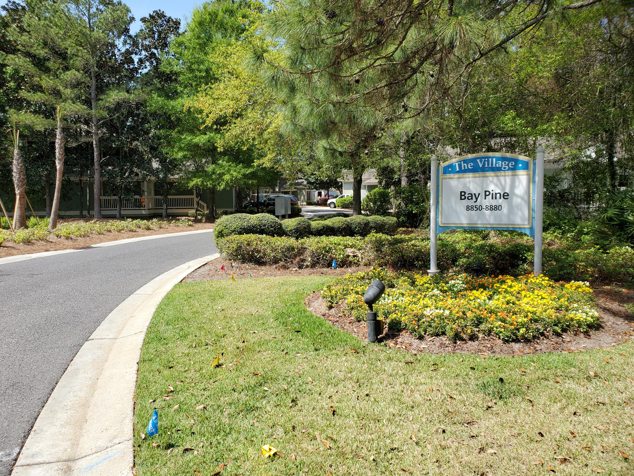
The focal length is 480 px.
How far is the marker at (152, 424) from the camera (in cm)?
290.0
